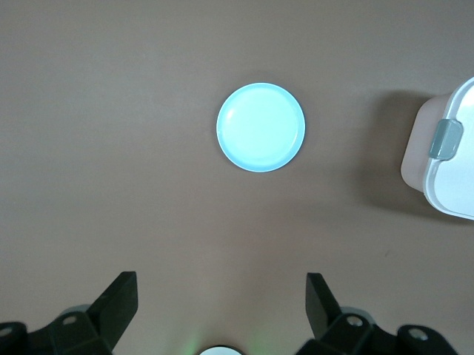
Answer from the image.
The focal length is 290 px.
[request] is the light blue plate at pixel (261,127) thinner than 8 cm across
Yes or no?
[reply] No
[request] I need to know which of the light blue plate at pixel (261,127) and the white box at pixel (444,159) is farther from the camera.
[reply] The light blue plate
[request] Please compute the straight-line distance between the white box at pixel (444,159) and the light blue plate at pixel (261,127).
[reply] Approx. 336 mm
